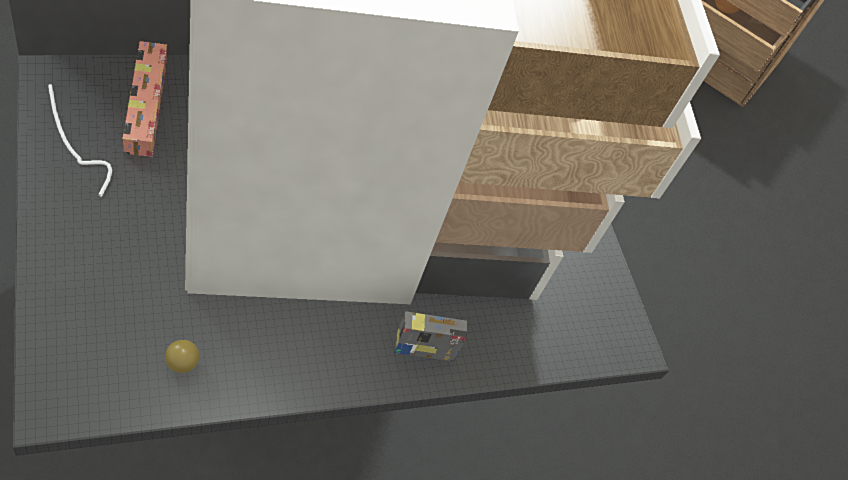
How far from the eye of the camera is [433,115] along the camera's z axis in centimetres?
103.7

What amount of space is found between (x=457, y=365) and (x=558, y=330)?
0.174 meters

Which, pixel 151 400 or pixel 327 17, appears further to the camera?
pixel 151 400

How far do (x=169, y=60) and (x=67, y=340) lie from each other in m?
0.530

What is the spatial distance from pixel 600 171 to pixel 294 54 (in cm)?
42.5

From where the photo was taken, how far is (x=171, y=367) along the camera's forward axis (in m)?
1.213

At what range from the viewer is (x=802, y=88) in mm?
3056

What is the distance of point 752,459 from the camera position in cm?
222.4

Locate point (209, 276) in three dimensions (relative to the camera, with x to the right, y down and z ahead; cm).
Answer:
(-29.1, 4.9, 127.4)

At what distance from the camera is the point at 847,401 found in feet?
7.809

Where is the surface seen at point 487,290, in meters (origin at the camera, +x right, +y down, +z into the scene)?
(0.094, 0.074, 1.384)

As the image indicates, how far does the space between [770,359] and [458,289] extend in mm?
1344

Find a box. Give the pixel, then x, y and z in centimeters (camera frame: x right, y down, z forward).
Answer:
(430, 336), at (0.9, 13.1, 127.9)

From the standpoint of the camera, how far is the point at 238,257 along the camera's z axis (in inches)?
48.84

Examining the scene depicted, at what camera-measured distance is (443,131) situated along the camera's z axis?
1.060 meters

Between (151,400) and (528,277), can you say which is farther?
(528,277)

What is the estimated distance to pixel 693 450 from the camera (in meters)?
2.203

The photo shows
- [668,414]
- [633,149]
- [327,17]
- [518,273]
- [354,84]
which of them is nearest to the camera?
[327,17]
